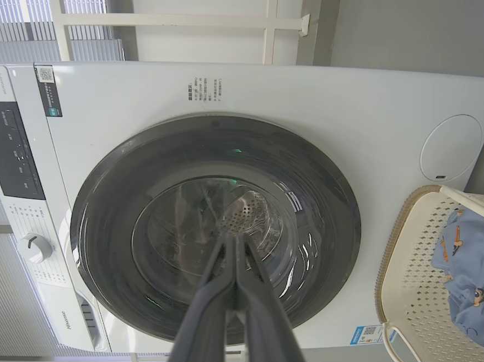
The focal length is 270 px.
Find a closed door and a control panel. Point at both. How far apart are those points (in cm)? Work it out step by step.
Closed door: pixel (106, 181), depth ≈ 37.6 cm
Control panel: pixel (6, 148), depth ≈ 39.0 cm
Gap in the image plane ≈ 16.4 cm
Depth gap = 39.0 - 37.6 = 1.4 cm
Total distance = √(gap in the image plane² + depth gap²) = √(16.4² + 1.4²) = 16.5 cm
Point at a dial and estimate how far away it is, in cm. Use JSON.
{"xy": [35, 247], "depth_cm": 44.8}
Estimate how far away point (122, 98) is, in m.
0.354
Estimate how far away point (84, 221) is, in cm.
39.0
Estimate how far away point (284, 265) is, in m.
0.506
